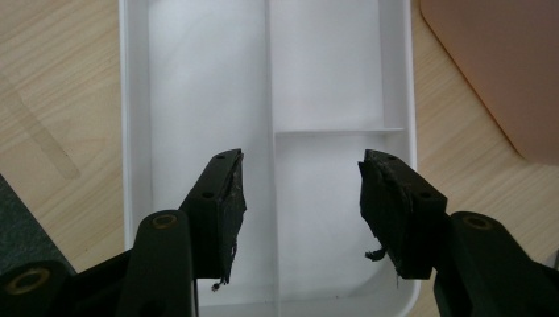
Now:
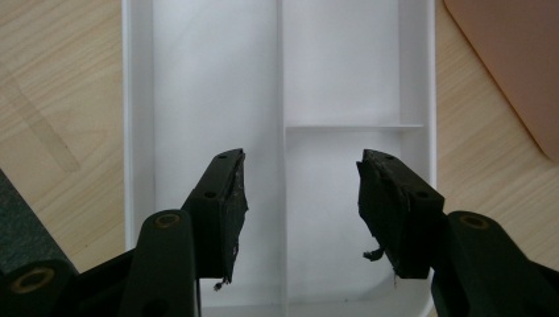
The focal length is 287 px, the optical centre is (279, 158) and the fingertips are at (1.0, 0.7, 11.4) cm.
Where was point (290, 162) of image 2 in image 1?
[280, 166]
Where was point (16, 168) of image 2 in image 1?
[18, 176]
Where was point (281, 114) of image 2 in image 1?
[271, 120]
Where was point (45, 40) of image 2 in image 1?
[46, 54]
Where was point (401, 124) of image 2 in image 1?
[385, 128]
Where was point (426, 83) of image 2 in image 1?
[405, 90]
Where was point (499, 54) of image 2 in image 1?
[472, 62]
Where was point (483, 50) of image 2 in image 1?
[458, 58]
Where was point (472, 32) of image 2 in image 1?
[448, 41]
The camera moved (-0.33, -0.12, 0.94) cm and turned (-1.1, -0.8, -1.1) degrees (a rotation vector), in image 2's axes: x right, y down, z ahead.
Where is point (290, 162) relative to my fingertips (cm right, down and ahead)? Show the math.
In image 1: (280, 166)
Lens distortion: small
Without the rotation = (280, 166) rotated by (1.1, 0.8, 1.1) degrees = (284, 161)
Parallax in x = 284 - 290 = -6 px, too small to triangulate
Depth by eye: about 17.2 cm
Right of the camera = (x - centre x) * depth / focal length = (290 - 279) * 17.2 / 287 = 0.7 cm
Down from the camera = (y - centre y) * depth / focal length = (162 - 158) * 17.2 / 287 = 0.2 cm
Offset = (right, down, depth) - fingertips = (0.7, 0.2, 17.2) - (1.0, 0.7, 11.4) = (-0.3, -0.5, 5.8) cm
Is that point where the fingertips would close? no
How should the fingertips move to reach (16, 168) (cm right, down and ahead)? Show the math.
In image 1: (18, 176)
Lens distortion: small
Without the rotation = (18, 176) rotated by (1.1, 0.8, 1.1) degrees = (25, 165)
Parallax in x = 25 - 16 = 9 px, too small to triangulate
Depth by eye: about 16.3 cm
Right of the camera: about -15.1 cm
Down from the camera: about 0.6 cm
Offset = (right, down, depth) - fingertips = (-15.1, 0.6, 16.3) - (1.0, 0.7, 11.4) = (-16.1, -0.1, 4.9) cm
Is that point where the fingertips would close? no
